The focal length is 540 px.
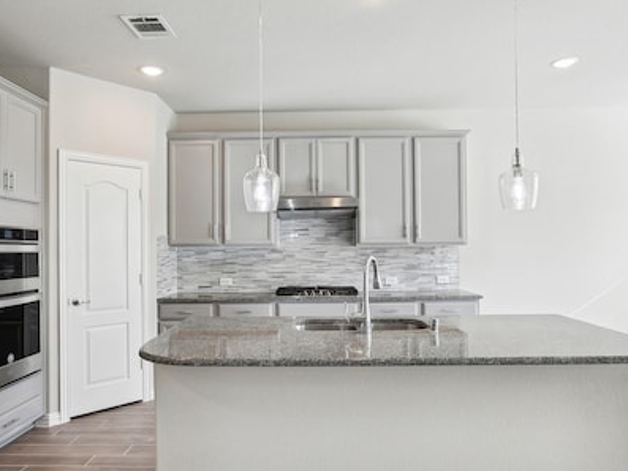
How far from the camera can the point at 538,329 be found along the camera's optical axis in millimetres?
2559

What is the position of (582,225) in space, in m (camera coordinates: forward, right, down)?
(5.24, 2.57, -0.09)

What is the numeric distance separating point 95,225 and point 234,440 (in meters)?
2.38

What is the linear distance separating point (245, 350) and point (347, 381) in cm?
49

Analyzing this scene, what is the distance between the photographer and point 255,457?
229cm

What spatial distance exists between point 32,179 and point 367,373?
9.01ft

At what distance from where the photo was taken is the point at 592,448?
7.56 feet

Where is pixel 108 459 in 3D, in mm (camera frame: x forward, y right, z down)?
(3119, -1227, 1334)

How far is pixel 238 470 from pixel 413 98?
11.8 feet

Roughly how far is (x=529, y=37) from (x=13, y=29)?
3.17 meters

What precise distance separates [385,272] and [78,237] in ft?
8.94

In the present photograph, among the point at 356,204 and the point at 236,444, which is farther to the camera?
the point at 356,204

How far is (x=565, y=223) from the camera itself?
524 centimetres

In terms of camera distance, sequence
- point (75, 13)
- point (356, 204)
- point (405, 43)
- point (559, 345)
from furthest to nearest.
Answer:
1. point (356, 204)
2. point (405, 43)
3. point (75, 13)
4. point (559, 345)

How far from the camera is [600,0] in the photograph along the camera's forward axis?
9.71 feet

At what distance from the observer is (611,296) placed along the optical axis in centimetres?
522

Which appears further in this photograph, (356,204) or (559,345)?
(356,204)

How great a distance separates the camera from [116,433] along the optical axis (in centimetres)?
356

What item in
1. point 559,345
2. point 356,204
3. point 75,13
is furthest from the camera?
point 356,204

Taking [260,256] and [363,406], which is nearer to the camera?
[363,406]

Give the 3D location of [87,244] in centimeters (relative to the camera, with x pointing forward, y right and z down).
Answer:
(397, -170, 7)

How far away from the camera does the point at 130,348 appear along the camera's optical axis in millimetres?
4230

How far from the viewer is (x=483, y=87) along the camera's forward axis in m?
4.54
